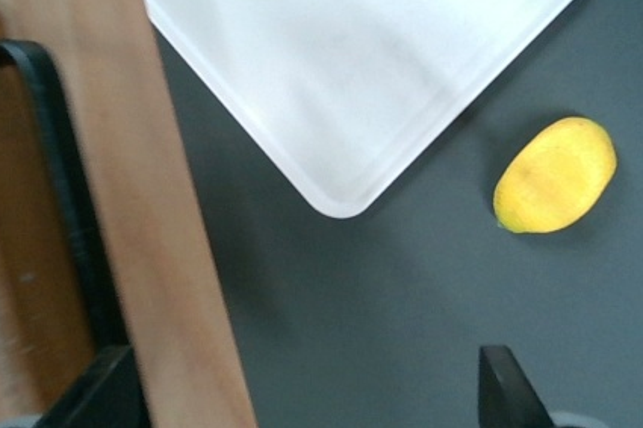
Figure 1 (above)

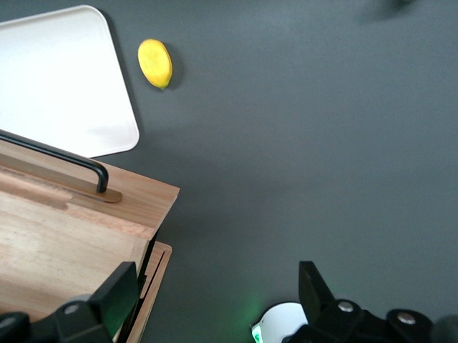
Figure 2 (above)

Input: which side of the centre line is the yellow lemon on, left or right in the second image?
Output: Left.
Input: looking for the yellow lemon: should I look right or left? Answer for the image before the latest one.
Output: Right.
